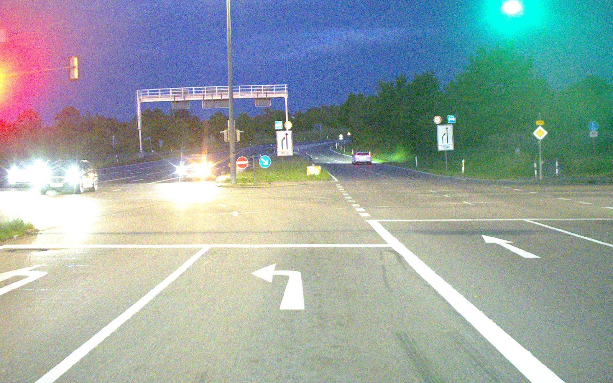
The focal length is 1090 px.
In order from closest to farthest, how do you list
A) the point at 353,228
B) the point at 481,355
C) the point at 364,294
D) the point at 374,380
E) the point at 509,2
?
the point at 374,380, the point at 481,355, the point at 364,294, the point at 353,228, the point at 509,2

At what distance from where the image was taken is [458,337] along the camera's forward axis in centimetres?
966

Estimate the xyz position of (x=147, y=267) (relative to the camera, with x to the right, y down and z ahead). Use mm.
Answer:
(-2297, 1171, 16048)

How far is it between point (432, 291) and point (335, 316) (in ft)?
7.30

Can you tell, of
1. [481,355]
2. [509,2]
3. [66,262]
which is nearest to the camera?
[481,355]

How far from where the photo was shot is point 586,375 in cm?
806

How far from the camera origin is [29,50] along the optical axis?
74.2 ft

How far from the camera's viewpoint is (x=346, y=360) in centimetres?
869

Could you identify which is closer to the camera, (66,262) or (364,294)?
(364,294)

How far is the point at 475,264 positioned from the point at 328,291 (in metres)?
4.05

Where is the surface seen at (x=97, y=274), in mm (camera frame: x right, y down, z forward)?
(-2861, 1199, 15157)

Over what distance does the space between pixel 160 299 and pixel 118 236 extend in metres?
10.1

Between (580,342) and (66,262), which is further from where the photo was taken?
(66,262)

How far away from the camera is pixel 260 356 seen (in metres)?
8.77

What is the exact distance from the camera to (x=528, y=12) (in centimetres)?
2966

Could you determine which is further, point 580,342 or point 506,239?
point 506,239

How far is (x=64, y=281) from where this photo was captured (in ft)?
46.3

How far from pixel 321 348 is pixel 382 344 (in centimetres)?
54

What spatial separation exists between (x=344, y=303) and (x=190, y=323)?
6.91 feet

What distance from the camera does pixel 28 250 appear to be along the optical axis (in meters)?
19.3

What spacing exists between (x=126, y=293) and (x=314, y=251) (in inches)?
236

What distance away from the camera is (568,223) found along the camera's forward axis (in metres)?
25.7

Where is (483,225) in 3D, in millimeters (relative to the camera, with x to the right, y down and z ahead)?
(4114, 867, 25103)
